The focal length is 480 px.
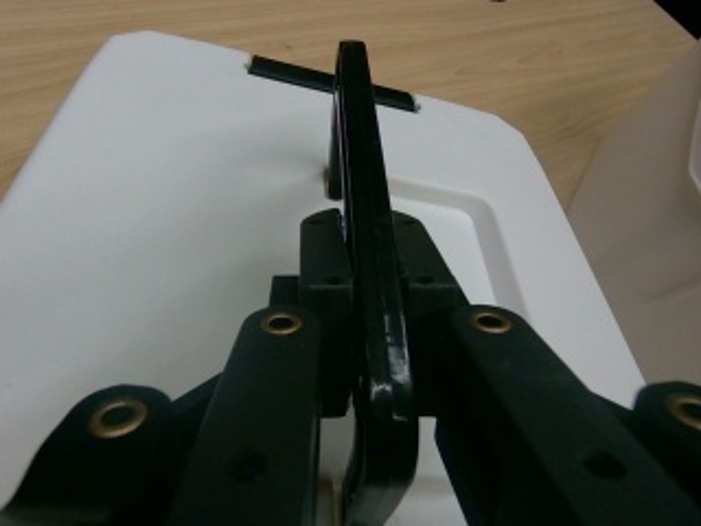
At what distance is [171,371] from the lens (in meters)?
0.154

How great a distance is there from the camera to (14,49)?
0.837 ft

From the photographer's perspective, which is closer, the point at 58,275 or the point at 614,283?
the point at 58,275

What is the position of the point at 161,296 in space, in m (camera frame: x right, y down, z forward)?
(-0.068, 0.012, 0.167)

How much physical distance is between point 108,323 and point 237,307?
45 mm

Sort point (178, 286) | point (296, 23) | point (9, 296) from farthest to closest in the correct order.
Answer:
point (296, 23) > point (178, 286) > point (9, 296)

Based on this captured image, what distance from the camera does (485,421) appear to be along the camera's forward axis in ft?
0.212

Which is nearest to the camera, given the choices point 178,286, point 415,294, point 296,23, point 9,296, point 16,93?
point 415,294

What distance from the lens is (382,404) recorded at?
7.3 centimetres

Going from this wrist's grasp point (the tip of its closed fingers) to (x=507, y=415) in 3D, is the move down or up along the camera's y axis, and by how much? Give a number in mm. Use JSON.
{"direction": "down", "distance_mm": 23}

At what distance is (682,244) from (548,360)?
0.187 metres

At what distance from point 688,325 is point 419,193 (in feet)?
0.444

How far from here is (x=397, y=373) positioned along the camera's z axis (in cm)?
7.5

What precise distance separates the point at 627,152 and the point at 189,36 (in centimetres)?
29.7

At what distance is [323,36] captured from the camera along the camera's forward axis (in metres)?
0.350

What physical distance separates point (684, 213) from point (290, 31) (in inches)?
10.64

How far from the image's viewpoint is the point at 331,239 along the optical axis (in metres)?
0.103

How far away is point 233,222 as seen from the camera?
19.4cm

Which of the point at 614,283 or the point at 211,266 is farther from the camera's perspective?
the point at 614,283

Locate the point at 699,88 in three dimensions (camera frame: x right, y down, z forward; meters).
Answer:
(0.194, -0.097, 0.273)

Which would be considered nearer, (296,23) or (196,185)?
(196,185)

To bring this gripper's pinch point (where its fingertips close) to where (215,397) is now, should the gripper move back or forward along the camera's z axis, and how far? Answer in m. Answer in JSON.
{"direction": "back", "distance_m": 0.047}

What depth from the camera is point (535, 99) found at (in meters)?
0.400

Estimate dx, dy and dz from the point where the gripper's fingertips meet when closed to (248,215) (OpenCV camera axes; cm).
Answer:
(-4.2, -1.5, 9.0)

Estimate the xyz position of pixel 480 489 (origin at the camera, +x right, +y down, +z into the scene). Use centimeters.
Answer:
(1.8, 3.2, 6.8)

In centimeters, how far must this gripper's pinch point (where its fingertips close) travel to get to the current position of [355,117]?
3.4
